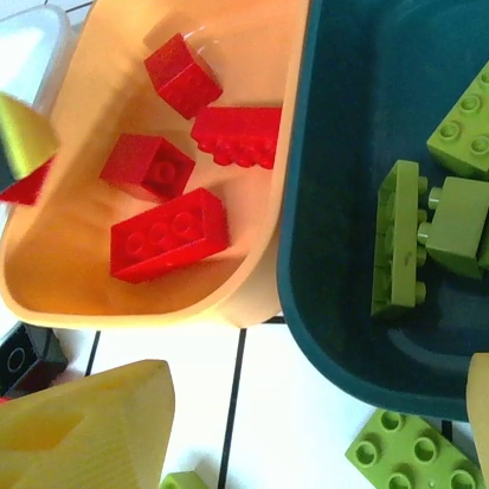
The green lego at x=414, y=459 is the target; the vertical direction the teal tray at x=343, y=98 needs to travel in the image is down.
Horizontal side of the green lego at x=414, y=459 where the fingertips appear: left
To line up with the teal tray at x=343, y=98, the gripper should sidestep right.
